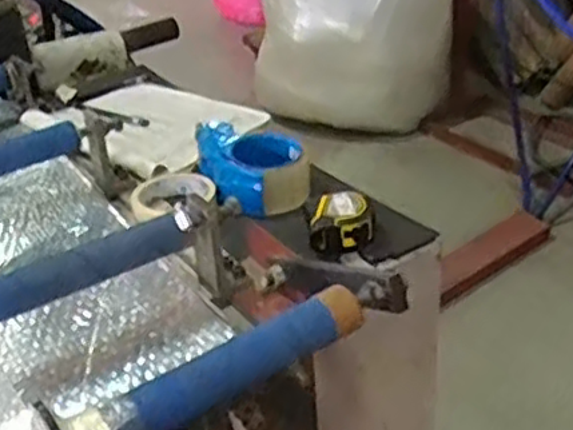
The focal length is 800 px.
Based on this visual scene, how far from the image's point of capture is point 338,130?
109.12 inches

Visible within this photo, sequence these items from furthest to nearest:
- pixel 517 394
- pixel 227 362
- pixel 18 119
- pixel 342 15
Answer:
pixel 342 15 → pixel 517 394 → pixel 18 119 → pixel 227 362

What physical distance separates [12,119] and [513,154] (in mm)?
1669

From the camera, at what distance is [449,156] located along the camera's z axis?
2.62 metres

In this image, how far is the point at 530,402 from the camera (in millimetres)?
1632

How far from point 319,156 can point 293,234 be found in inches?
81.65

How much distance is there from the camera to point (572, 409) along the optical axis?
1.62 metres

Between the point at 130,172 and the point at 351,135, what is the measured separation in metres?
1.85

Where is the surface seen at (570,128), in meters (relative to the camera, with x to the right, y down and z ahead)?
(0.944, -0.285, 2.761)

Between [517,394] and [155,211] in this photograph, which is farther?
[517,394]

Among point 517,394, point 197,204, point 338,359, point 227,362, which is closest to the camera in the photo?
point 227,362

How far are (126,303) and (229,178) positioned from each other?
0.703 ft

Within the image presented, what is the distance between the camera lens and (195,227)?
70.9cm

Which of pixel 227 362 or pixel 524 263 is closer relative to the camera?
pixel 227 362

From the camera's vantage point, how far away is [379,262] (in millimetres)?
794

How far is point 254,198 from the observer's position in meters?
0.88

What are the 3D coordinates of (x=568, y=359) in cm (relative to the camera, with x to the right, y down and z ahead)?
(58.5, 30.3, 170.4)

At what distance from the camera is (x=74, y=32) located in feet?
4.55

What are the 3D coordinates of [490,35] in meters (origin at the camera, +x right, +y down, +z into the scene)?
(0.700, -0.616, 2.849)

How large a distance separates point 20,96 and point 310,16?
1.60 m

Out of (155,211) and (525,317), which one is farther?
(525,317)

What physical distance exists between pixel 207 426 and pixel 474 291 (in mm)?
1264

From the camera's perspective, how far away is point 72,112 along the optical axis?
1123 mm
